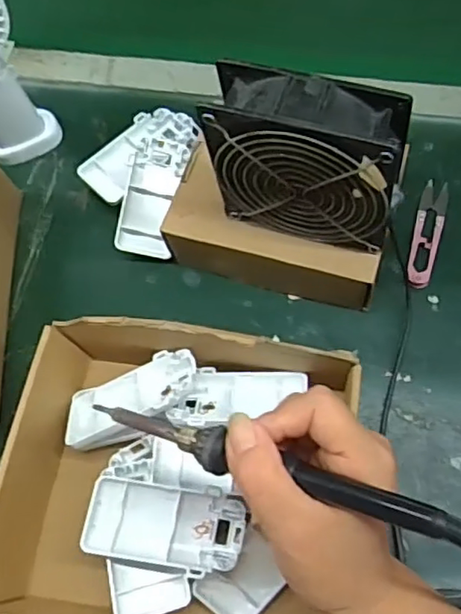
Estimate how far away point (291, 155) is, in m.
0.36
